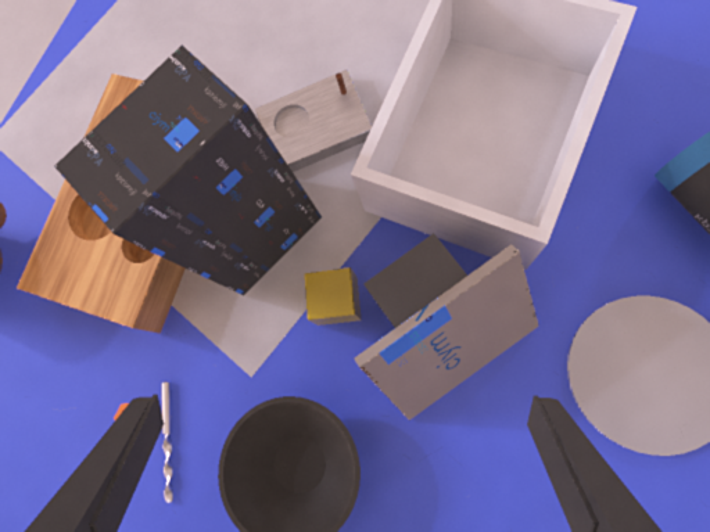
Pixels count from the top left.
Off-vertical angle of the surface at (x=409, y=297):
90 degrees
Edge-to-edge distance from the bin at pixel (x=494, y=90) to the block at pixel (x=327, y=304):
4.9 cm
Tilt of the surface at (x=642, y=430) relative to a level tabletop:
0 degrees
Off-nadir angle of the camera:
16 degrees
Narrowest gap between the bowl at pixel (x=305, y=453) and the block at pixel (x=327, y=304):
5.0 cm
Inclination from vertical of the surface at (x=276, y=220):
0 degrees
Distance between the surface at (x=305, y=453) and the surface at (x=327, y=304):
10.5 cm
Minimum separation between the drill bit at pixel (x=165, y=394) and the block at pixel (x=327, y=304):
11.7 cm
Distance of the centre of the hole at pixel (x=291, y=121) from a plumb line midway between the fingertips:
22.3 cm
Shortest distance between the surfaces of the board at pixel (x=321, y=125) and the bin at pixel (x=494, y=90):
1.7 cm
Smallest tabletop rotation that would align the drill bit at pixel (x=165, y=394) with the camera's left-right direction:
83 degrees
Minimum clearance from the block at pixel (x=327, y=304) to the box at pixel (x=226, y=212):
3.2 cm
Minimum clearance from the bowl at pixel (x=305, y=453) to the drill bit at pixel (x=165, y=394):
5.4 cm
